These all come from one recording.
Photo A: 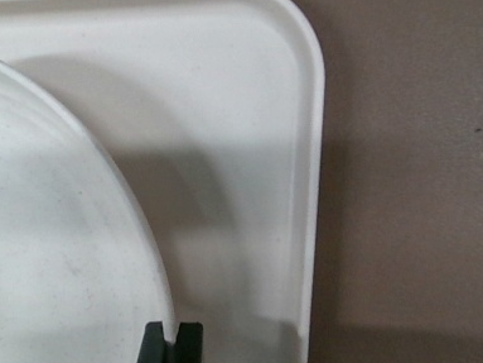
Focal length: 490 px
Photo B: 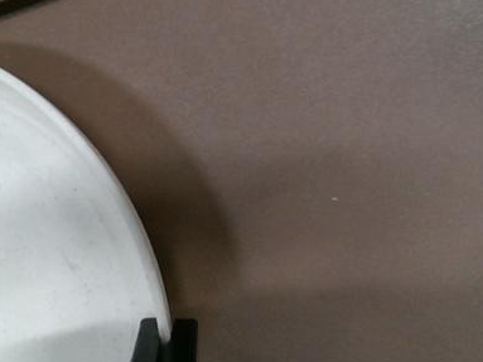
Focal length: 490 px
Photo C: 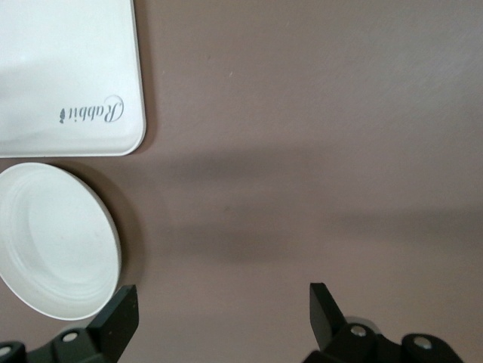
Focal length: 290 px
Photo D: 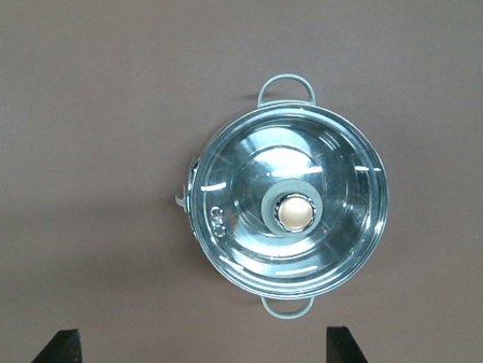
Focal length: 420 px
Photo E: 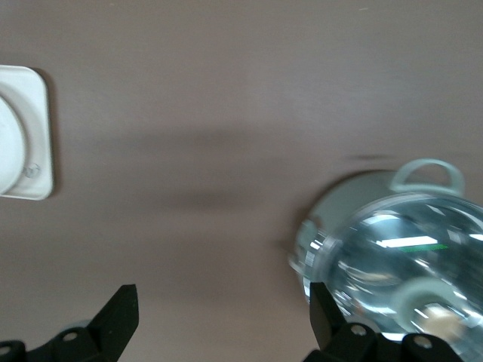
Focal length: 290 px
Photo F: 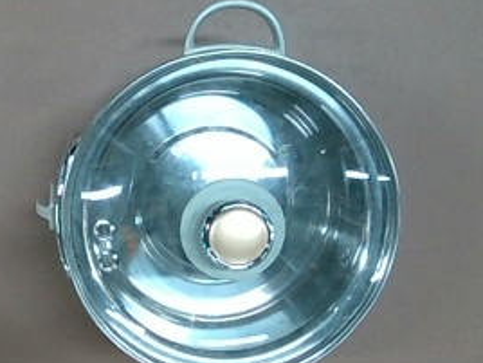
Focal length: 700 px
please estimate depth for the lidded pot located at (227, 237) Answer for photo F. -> About 44.9 cm.
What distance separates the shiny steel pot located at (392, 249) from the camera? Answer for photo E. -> 41.3 cm from the camera.
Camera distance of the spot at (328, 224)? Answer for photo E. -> The camera is 36.9 cm from the spot at (328, 224).
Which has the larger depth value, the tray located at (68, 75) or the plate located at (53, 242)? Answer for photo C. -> I'd go with the plate.
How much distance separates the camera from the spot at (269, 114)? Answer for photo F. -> Its depth is about 56.4 cm.
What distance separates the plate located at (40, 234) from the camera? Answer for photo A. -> Around 17.8 cm.
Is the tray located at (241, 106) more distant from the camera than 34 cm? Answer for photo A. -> no
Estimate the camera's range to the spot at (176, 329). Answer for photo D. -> About 65.9 cm from the camera.
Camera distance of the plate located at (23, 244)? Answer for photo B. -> It's about 17.5 cm away.
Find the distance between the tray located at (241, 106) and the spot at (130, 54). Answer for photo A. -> 4.7 cm or so.
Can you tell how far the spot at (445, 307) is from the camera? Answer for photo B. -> About 15.0 cm from the camera.
